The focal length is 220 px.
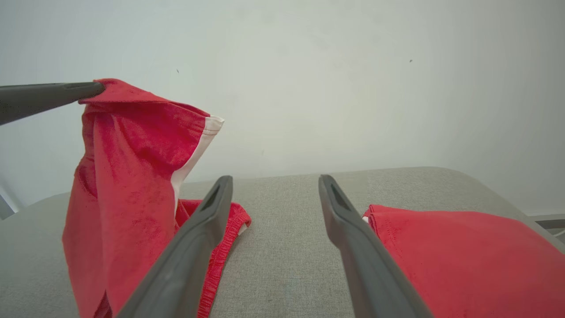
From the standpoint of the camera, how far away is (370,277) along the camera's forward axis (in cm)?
6.2

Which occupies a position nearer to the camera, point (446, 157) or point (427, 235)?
point (427, 235)

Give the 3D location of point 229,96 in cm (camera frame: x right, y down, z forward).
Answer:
(-13.3, -15.5, 55.4)

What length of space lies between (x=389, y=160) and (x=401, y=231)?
15.15 inches

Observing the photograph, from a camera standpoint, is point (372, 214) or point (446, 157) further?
point (446, 157)

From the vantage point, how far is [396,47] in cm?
47.9

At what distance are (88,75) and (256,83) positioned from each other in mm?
459

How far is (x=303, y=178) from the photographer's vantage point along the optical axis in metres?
0.46

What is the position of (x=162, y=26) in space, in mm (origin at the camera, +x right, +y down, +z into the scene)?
(-280, -306, 499)

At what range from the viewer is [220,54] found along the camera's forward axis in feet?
1.68

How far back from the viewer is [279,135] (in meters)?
0.59

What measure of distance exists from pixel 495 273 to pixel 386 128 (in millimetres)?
417

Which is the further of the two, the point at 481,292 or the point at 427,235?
the point at 427,235

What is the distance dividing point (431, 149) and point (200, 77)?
624mm

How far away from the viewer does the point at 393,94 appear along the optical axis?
519 mm

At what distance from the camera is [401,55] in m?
0.48

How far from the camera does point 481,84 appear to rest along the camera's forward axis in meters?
0.49
